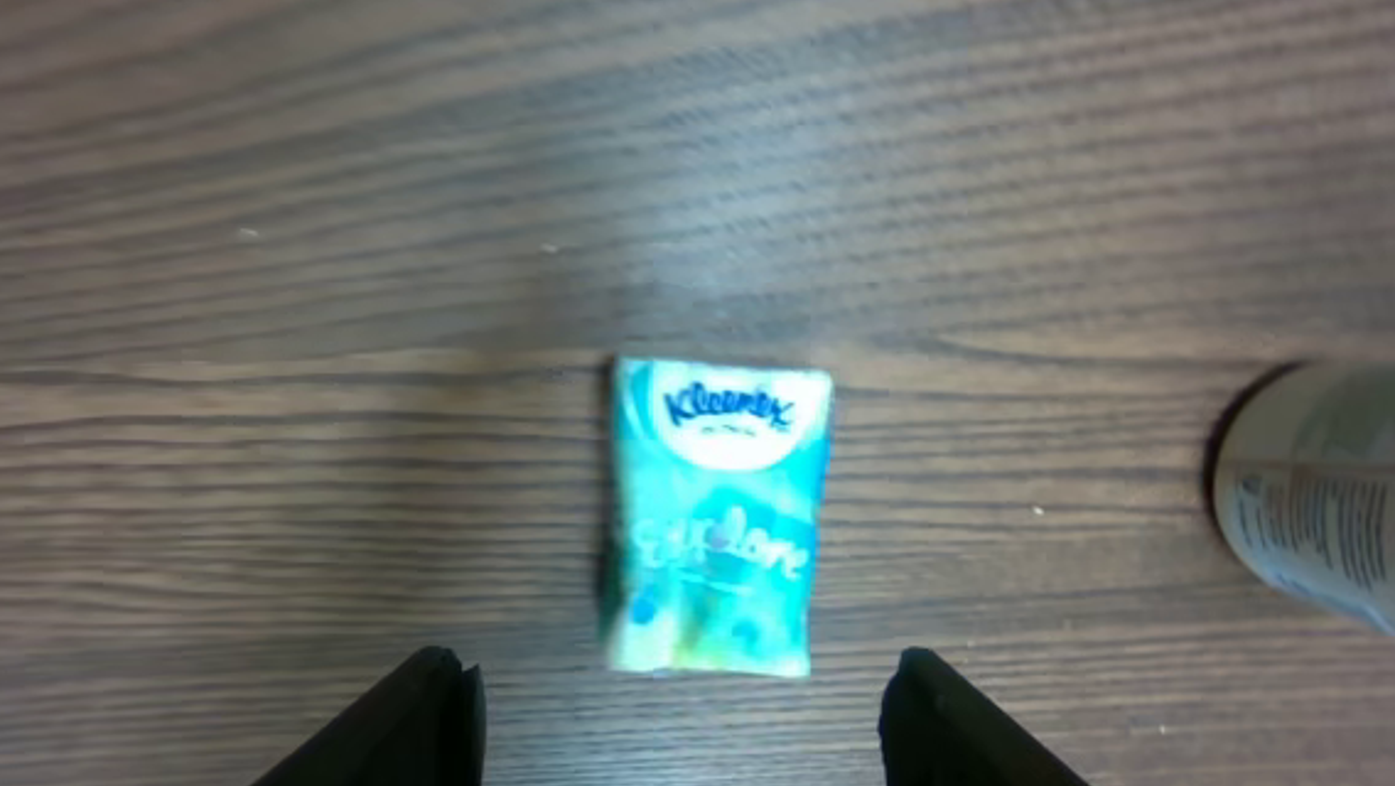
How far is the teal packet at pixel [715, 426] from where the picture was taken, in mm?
Depth: 179 millimeters.
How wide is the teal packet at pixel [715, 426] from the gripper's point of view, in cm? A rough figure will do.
I'd estimate 5 centimeters.
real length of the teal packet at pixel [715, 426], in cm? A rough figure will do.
My estimate is 7 centimeters.
